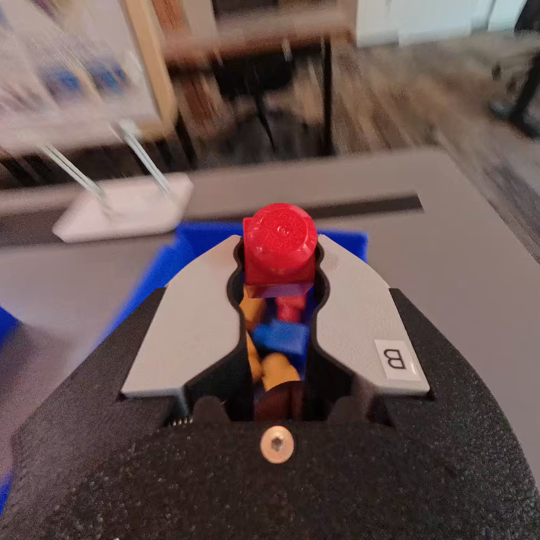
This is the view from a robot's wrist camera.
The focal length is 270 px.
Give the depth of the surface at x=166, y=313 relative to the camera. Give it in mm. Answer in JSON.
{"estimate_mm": 85}
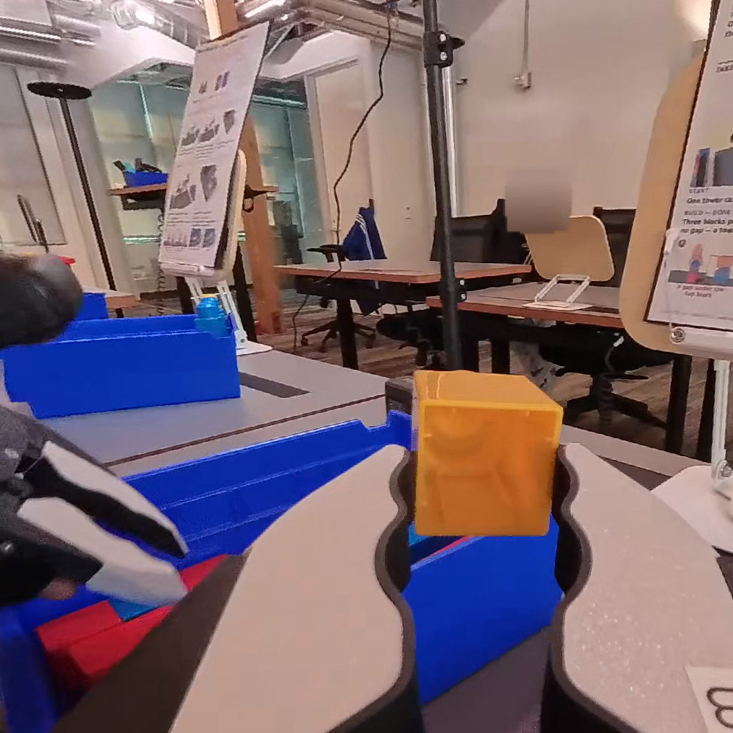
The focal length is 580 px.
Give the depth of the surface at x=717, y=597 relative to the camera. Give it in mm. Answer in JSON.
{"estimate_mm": 71}
